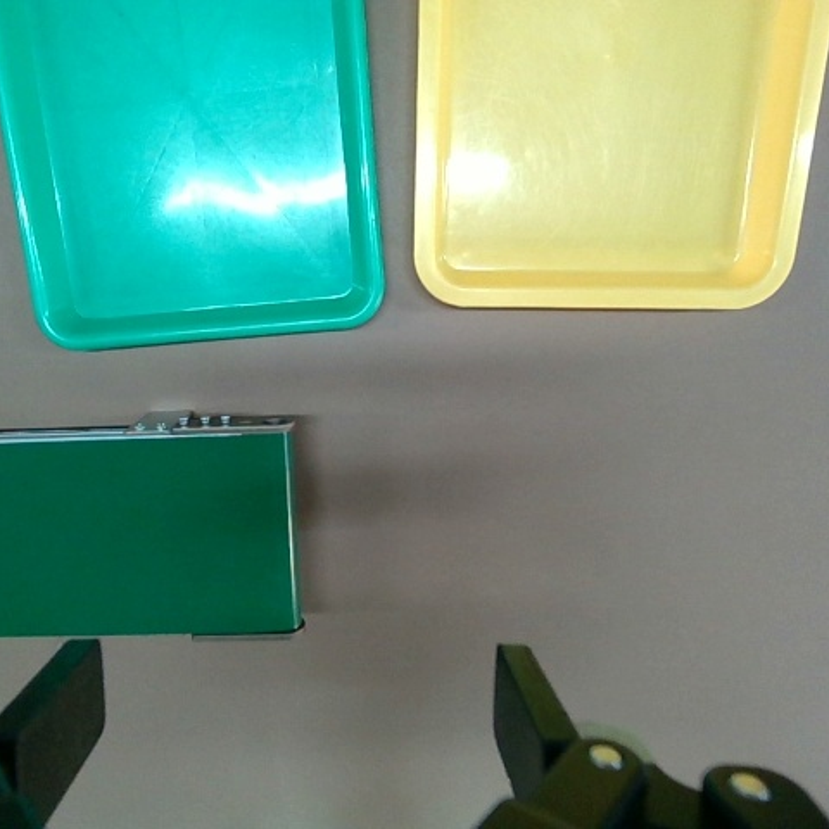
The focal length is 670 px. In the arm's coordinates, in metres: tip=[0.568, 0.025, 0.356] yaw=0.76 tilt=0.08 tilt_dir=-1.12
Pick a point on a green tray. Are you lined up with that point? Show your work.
Green tray: at (190, 137)
Where the gripper would land: (342, 403)
Offset right in the image ≈ -0.105 m
Offset up in the image ≈ 0.196 m
Image right, in the arm's axes = (cos(yaw), sin(yaw)) = (cos(0.76), sin(0.76)) = (0.725, 0.689)
Image up, in the arm's axes = (-sin(yaw), cos(yaw)) = (-0.689, 0.725)
Move = offset right × image right + offset up × image up = -0.105 × (0.725, 0.689) + 0.196 × (-0.689, 0.725) = (-0.211, 0.070) m
Target = tip + move = (0.568, 0.025) + (-0.211, 0.070) = (0.357, 0.095) m
Length of the move = √((-0.211)² + 0.070²) = 0.222 m
Lined up (within 0.02 m)? 0.222 ≥ 0.02, so no
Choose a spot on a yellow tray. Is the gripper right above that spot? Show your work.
Yellow tray: at (615, 147)
Where the gripper would land: (342, 403)
Offset right in the image ≈ 0.196 m
Offset up in the image ≈ 0.183 m
Image right, in the arm's axes = (cos(yaw), sin(yaw)) = (cos(0.76), sin(0.76)) = (0.725, 0.689)
Image up, in the arm's axes = (-sin(yaw), cos(yaw)) = (-0.689, 0.725)
Move = offset right × image right + offset up × image up = 0.196 × (0.725, 0.689) + 0.183 × (-0.689, 0.725) = (0.016, 0.268) m
Target = tip + move = (0.568, 0.025) + (0.016, 0.268) = (0.584, 0.293) m
Length of the move = √(0.016² + 0.268²) = 0.268 m
Lined up (within 0.02 m)? 0.268 ≥ 0.02, so no
